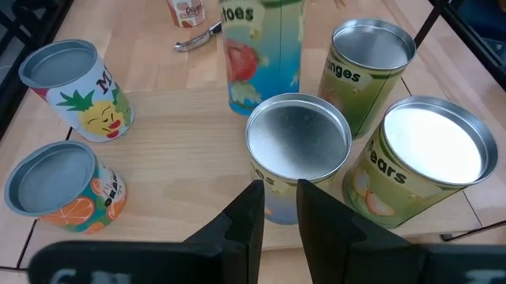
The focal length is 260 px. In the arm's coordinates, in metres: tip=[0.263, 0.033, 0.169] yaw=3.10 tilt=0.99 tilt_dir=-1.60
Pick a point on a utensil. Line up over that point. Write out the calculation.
Utensil: pixel (194, 42)
Spot straight below the gripper: (269, 271)
Gap right in the picture ≈ -0.119 m
Gap up in the picture ≈ 0.348 m
Picture right, in the arm's axes = (cos(yaw), sin(yaw)) = (cos(3.10), sin(3.10)) = (-0.999, 0.042)
Picture up, in the arm's axes = (-sin(yaw), cos(yaw)) = (-0.042, -0.999)
Move = gap right × picture right + gap up × picture up = -0.119 × (-0.999, 0.042) + 0.348 × (-0.042, -0.999) = (0.104, -0.353) m
Goal = tip + move = (0.263, 0.033) + (0.104, -0.353) = (0.367, -0.320) m
Length of the move = √(0.104² + (-0.353)²) = 0.368 m
Already lined up (within 0.02 m)? 0.368 ≥ 0.02, so no
